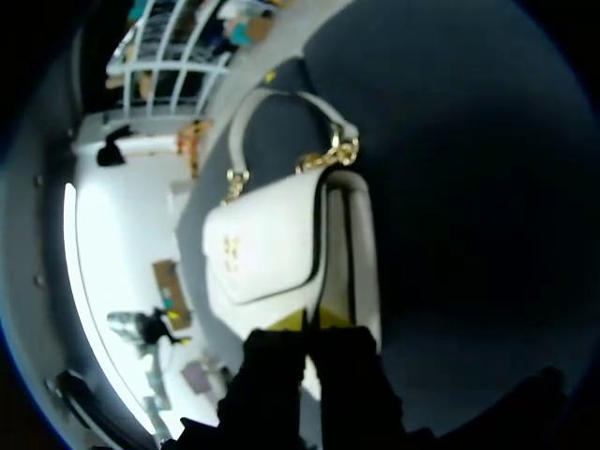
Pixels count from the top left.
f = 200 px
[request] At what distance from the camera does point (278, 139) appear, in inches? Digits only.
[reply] 7.1
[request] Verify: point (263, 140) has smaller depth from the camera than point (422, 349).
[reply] no
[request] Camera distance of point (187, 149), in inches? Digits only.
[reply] 104.1
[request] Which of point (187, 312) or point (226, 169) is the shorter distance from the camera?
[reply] point (226, 169)
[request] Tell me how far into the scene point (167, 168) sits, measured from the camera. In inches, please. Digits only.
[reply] 95.5
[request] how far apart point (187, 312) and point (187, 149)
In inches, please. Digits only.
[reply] 98.7
